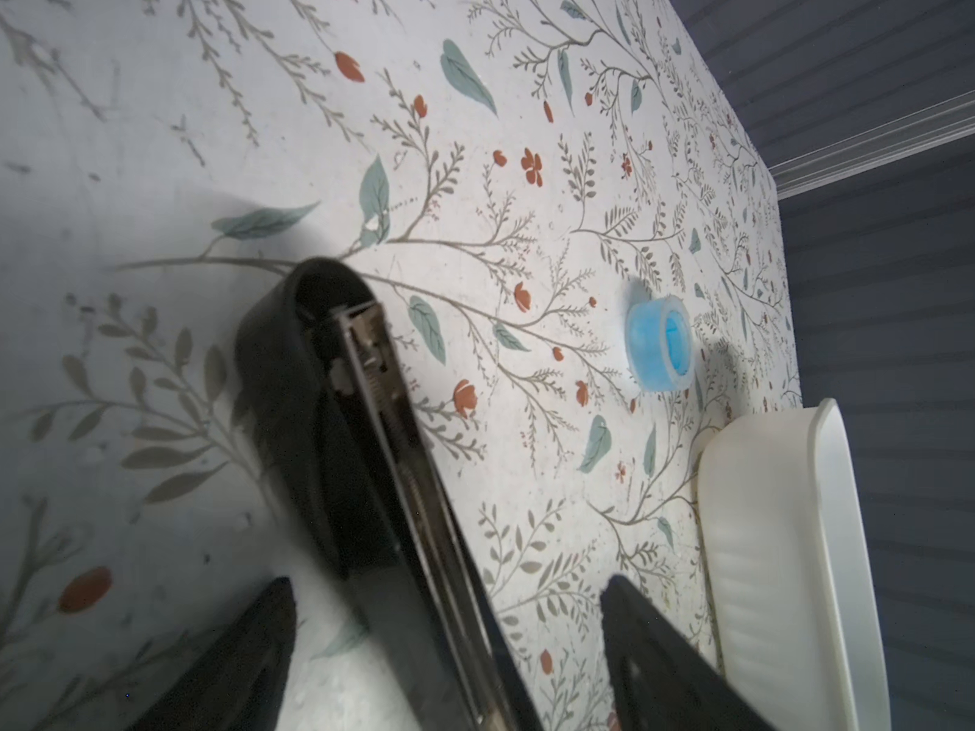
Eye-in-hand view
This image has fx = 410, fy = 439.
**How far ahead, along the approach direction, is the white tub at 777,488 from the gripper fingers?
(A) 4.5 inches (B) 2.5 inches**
A

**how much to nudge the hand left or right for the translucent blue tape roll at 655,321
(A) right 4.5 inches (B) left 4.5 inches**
A

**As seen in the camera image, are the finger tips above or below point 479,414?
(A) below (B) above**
A

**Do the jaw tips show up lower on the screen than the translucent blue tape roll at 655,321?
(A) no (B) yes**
B

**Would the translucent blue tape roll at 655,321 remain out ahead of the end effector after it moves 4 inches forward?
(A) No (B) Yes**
B

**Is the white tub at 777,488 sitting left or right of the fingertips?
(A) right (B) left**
A

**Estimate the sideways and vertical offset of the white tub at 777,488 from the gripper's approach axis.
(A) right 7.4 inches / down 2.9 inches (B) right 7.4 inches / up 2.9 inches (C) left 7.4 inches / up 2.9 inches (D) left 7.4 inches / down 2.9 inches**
A

